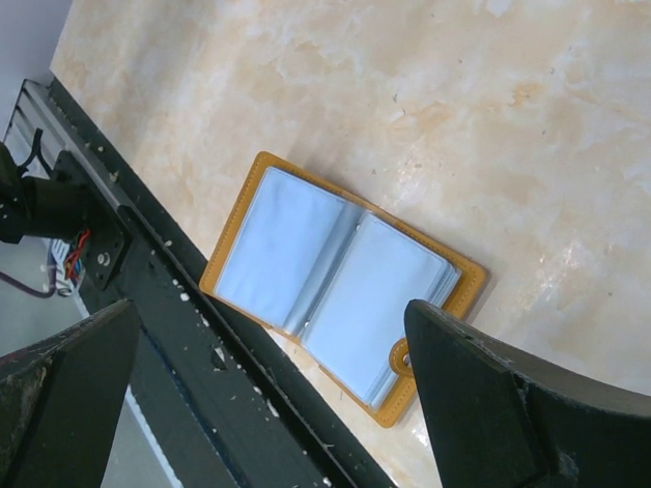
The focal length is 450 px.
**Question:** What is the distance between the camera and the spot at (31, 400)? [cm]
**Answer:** 7.8 centimetres

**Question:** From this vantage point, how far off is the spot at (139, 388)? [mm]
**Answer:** 387 millimetres

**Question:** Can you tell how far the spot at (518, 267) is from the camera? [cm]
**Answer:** 23.0 centimetres

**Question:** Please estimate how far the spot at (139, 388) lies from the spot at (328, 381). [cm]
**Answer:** 20.2 centimetres

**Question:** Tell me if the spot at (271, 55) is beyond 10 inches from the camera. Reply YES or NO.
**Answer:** YES

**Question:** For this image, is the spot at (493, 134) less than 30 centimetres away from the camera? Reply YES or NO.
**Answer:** YES

